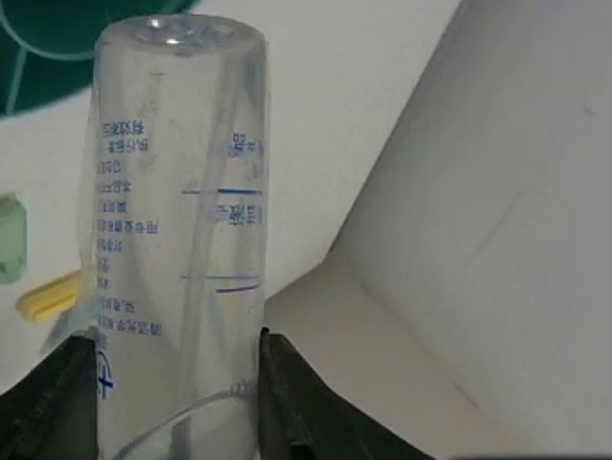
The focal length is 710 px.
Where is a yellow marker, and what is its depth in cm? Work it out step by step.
Position in the image: (51, 299)
Edge pixels: (21, 312), (76, 289)
Size in the image = √((76 − 21)² + (312 − 289)²) = 60 px
Real size ≈ 4.6 cm
Depth = focal length × real size / size in the image = 710 × 4.6 / 60 = 54.4 cm
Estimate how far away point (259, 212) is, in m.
0.127
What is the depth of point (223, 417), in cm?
12.6
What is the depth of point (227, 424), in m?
0.127
